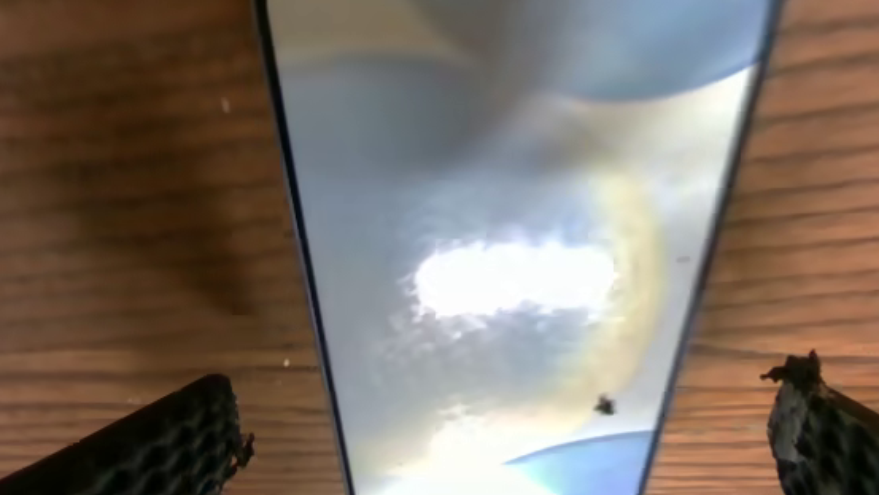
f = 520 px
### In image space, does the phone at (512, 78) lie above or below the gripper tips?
above

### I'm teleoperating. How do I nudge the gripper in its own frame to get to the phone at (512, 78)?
0.2 in right / 2.2 in up / 0.6 in forward

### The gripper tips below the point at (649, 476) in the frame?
no

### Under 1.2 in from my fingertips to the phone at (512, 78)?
no

